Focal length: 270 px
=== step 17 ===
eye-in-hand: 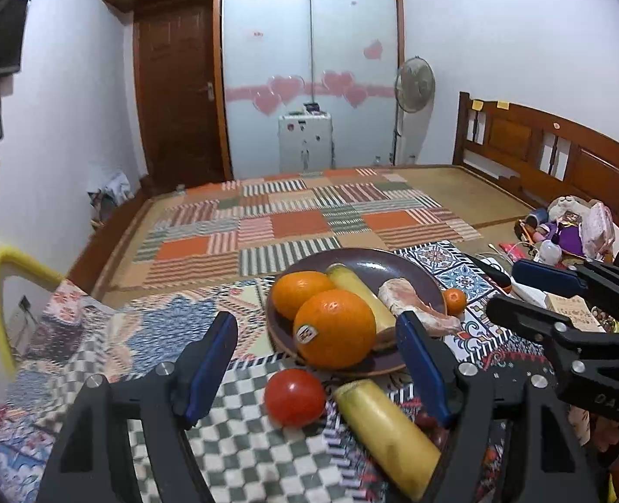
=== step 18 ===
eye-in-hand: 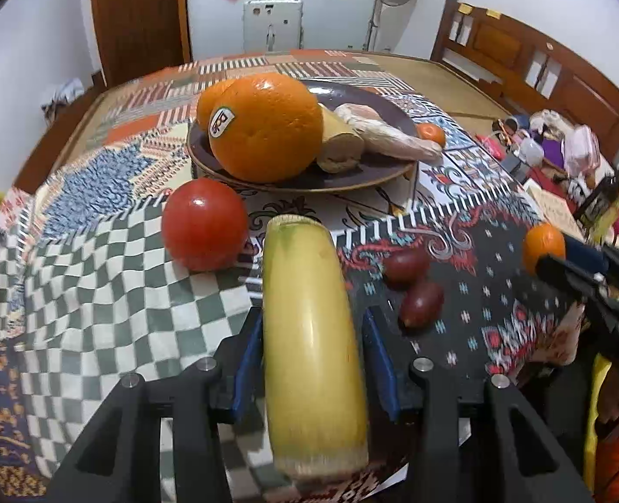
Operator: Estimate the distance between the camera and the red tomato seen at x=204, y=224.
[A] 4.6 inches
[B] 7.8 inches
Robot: A
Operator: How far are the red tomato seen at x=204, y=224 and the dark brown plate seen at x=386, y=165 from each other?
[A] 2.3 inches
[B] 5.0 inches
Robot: B
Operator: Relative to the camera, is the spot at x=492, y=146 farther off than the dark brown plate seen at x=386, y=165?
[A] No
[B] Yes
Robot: B
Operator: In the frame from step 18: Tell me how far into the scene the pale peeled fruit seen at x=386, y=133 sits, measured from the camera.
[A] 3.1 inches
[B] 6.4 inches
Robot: B
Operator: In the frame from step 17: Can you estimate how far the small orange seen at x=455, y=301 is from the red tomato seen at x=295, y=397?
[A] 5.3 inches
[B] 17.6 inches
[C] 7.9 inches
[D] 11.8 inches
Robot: C
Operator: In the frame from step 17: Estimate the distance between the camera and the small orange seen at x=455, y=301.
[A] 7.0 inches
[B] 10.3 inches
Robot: B
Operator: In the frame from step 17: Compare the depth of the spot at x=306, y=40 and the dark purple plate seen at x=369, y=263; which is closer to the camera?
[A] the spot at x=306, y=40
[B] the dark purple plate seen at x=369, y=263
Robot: B
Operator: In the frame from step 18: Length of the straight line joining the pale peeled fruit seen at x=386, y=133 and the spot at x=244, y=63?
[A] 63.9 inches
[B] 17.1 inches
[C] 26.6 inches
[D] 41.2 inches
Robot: D
